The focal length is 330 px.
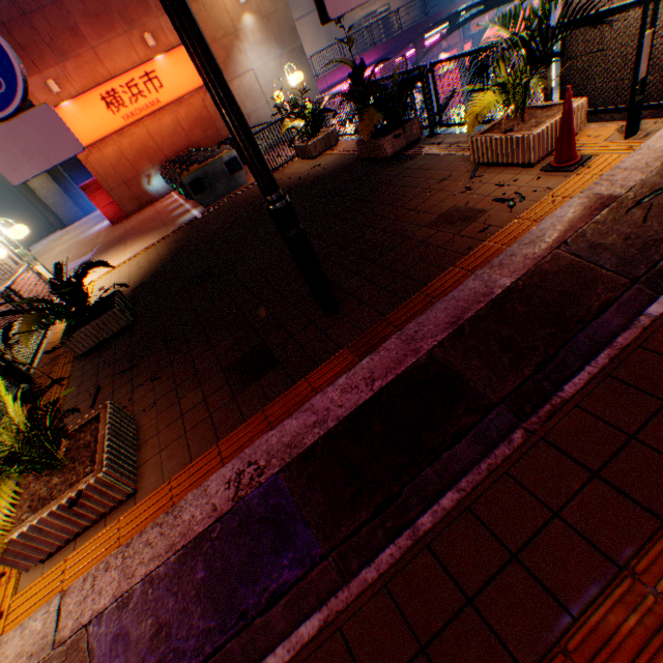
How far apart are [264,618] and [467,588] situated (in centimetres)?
125

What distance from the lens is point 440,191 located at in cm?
511

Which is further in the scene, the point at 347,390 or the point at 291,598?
the point at 347,390

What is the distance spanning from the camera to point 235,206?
31.4ft

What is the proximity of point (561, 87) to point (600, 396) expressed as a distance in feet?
16.4

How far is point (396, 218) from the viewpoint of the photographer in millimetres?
5035

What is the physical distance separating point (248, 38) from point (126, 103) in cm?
651

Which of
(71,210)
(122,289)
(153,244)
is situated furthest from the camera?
(71,210)

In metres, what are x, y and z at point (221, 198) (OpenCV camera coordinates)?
(-3.68, -4.44, 11.05)

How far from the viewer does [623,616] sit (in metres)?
1.55

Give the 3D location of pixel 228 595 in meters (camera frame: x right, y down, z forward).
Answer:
(-0.68, 1.74, 2.18)

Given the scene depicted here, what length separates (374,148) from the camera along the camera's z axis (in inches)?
280

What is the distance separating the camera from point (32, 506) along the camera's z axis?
2850mm

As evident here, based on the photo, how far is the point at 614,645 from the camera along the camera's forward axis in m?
1.50

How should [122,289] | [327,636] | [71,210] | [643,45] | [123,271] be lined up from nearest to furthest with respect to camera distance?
[327,636], [643,45], [122,289], [123,271], [71,210]

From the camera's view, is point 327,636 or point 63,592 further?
point 63,592

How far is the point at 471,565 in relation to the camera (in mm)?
1899

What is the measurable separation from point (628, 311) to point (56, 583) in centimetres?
507

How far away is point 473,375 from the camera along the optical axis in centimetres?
263

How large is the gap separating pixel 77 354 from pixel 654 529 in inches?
288

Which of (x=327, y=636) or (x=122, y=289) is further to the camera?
(x=122, y=289)

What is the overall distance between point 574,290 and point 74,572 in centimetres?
476

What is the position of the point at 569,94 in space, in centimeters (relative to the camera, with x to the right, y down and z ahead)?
(263, -262, 367)
